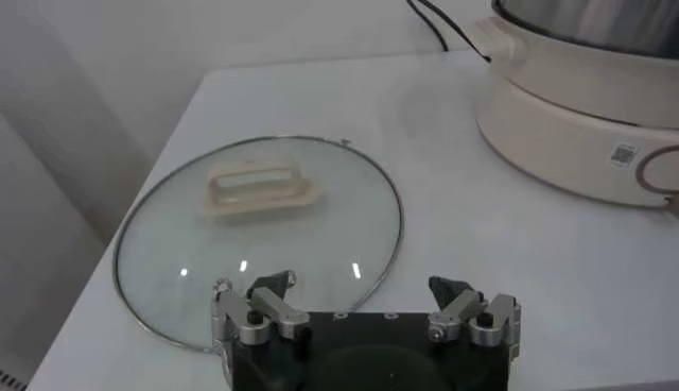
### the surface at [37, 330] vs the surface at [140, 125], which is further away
Of the two, the surface at [37, 330] and the surface at [140, 125], the farther is the surface at [140, 125].

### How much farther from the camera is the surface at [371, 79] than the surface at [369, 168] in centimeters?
Taking the surface at [369, 168] as the reference, the surface at [371, 79] is farther away by 18.8 cm.

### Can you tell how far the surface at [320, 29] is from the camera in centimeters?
The surface at [320, 29] is at a depth of 61.9 cm.

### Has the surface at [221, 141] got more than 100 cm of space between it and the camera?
No

